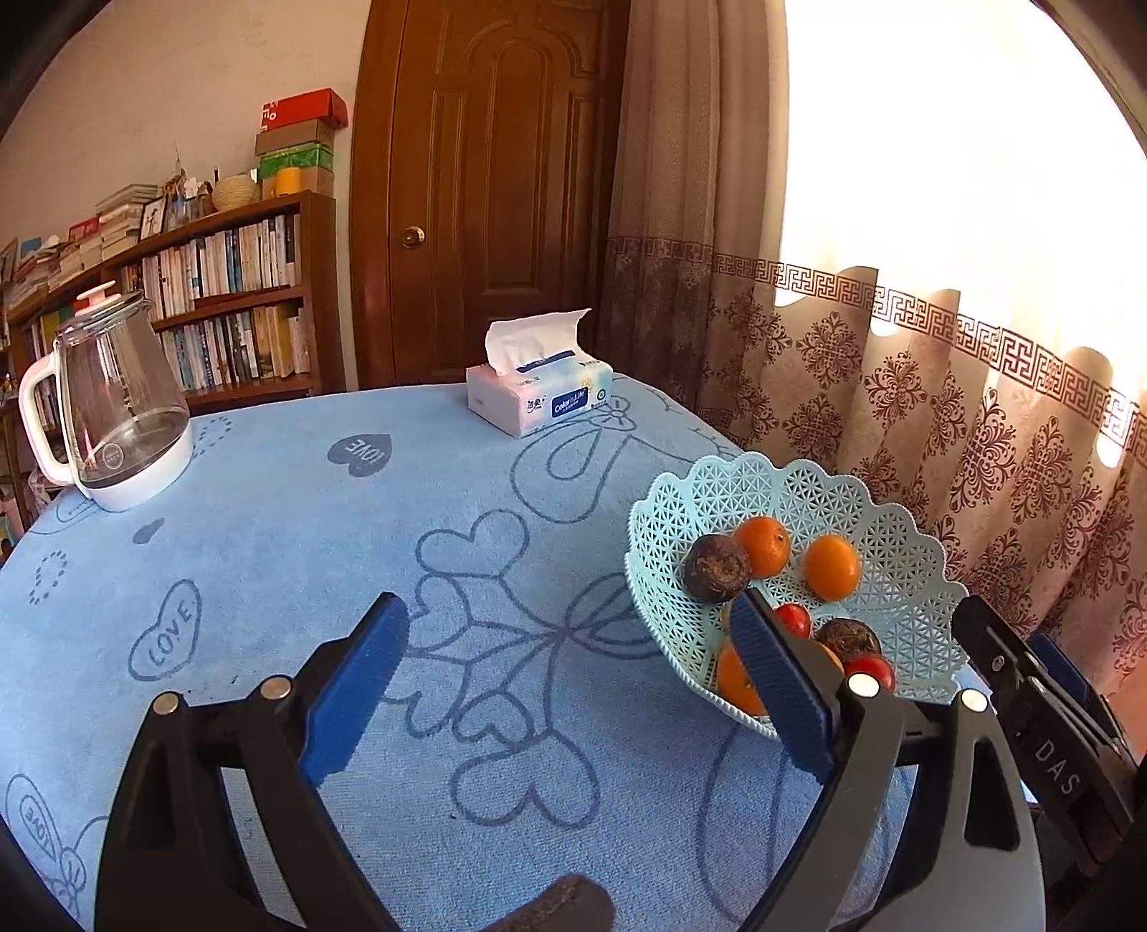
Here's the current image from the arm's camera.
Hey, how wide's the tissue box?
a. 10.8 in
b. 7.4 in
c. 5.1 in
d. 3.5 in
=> c
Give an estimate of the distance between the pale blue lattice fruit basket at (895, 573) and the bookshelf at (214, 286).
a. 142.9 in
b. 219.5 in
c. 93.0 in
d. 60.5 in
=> d
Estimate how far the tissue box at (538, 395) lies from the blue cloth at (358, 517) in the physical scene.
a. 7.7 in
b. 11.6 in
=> a
